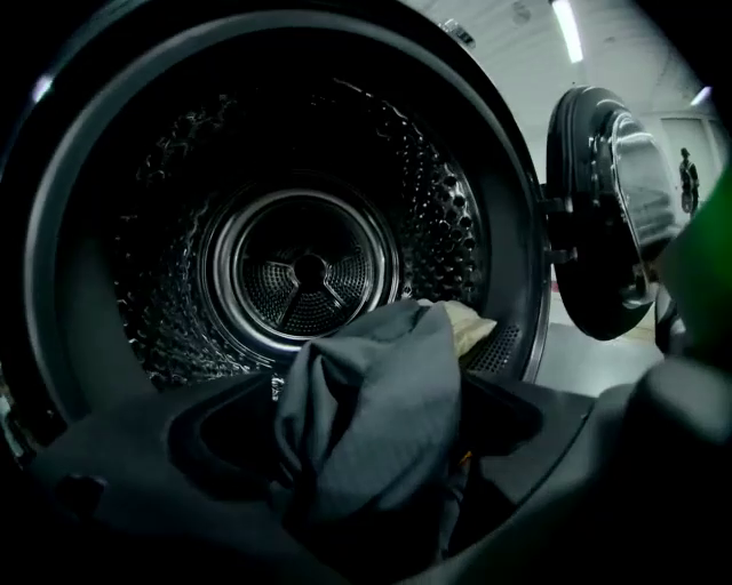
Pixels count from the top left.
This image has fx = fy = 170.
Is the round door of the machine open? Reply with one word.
Yes
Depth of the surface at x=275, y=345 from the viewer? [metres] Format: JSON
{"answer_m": 0.436}
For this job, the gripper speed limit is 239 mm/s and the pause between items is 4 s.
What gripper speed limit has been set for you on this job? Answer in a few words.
239 mm/s
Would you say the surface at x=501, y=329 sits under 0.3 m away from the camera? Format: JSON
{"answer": true}
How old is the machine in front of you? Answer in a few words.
I can't tell from the photo.
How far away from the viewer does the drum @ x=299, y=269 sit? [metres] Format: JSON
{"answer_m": 0.473}
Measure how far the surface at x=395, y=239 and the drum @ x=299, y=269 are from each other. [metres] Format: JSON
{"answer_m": 0.314}
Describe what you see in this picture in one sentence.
A gripper holds a grey cloth, with a pale yellowish piece of fabric beside it, at the opening of a front-loading laundry machine with a perforated metal drum.
